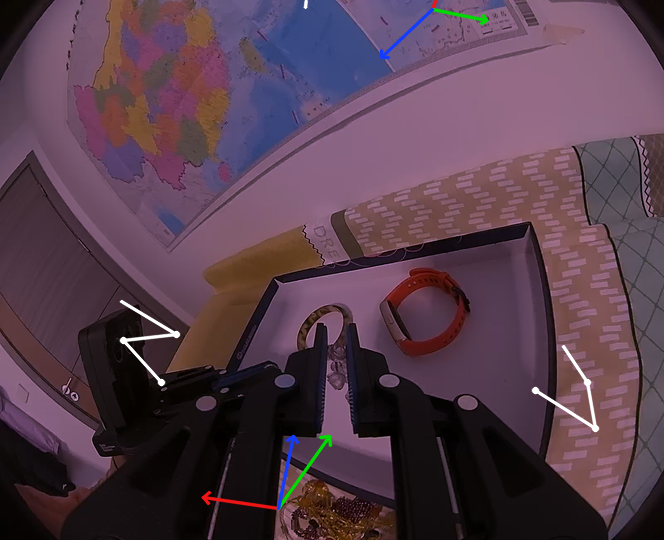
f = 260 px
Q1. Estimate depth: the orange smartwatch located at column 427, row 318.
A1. The distance from the camera to the orange smartwatch located at column 427, row 318 is 7.3 inches.

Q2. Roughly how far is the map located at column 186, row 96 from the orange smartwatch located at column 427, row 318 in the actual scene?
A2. Going straight from the map located at column 186, row 96 to the orange smartwatch located at column 427, row 318 covers 15.4 inches.

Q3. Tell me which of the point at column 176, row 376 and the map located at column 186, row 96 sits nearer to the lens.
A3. Checking the point at column 176, row 376 against the map located at column 186, row 96, the one with less depth is the point at column 176, row 376.

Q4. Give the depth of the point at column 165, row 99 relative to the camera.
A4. The point at column 165, row 99 appears at a camera distance of 10.0 inches.

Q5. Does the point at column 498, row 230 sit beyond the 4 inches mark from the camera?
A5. Yes

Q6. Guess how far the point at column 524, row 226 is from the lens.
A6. From the viewpoint of this photo, the point at column 524, row 226 is 5.7 inches away.

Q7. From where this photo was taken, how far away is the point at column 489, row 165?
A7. The point at column 489, row 165 sits 7.7 inches from the camera.

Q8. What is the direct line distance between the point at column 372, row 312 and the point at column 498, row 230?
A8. The point at column 372, row 312 and the point at column 498, row 230 are 5.0 inches apart.

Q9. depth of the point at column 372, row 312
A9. From where the picture was taken, the point at column 372, row 312 is about 8.9 inches away.

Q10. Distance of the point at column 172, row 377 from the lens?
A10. In camera coordinates, the point at column 172, row 377 has a depth of 7.4 inches.

